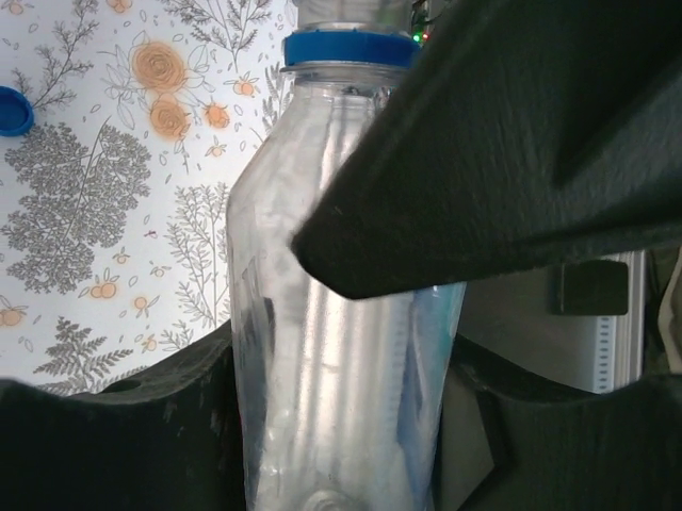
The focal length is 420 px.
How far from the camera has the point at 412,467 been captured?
8.8 cm

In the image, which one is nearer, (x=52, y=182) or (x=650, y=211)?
(x=650, y=211)

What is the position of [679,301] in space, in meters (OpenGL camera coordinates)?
(0.530, -0.070, -0.640)

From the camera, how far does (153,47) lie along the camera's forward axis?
32.8cm

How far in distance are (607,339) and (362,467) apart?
0.659m

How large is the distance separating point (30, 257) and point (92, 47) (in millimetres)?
161

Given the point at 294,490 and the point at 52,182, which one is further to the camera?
the point at 52,182

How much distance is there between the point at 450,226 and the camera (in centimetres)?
5.5

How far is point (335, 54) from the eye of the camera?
77mm

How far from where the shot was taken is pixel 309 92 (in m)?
0.081

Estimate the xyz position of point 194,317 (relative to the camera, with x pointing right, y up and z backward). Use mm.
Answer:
(-116, -50, -338)

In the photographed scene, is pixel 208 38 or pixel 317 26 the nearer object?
pixel 317 26

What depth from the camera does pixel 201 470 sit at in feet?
0.242

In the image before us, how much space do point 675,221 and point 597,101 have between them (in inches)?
0.74

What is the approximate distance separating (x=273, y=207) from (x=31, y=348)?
0.980ft

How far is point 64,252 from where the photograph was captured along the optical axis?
29.6cm

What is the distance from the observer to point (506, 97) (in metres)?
0.049
